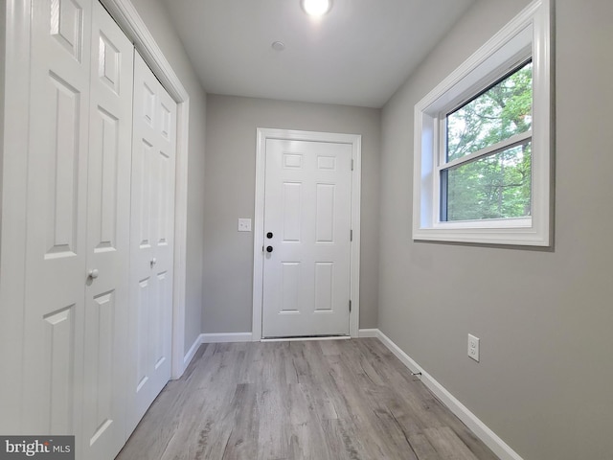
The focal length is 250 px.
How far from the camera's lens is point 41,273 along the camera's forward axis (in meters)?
0.76

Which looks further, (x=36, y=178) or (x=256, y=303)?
(x=256, y=303)

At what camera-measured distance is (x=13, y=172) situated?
0.67 metres

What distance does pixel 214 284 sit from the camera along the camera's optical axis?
7.91 ft

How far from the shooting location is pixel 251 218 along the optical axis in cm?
247

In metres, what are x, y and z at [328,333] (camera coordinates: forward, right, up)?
(2.57, 0.22, -1.06)

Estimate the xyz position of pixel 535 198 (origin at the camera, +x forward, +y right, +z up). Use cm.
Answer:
(107, 98, 13)

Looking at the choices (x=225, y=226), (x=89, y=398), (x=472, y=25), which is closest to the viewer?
(x=89, y=398)

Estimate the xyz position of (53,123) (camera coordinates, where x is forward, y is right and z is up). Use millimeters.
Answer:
(795, -803, 338)

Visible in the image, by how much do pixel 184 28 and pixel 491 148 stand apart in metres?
2.05

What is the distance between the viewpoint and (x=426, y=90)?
1.89 metres

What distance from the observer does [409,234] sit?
208cm

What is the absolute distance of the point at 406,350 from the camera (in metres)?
2.06

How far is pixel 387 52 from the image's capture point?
71.6 inches

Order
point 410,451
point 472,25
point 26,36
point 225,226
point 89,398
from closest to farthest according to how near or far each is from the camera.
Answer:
1. point 26,36
2. point 89,398
3. point 410,451
4. point 472,25
5. point 225,226

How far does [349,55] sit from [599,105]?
1482 millimetres

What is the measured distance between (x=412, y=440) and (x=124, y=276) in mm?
1652

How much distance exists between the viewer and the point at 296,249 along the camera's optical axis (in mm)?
2543

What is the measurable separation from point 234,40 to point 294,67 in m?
0.48

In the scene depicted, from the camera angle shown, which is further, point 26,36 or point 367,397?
point 367,397

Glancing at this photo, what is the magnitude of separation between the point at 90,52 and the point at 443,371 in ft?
7.95

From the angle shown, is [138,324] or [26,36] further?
[138,324]

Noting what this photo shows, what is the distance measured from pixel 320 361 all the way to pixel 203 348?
1070 mm
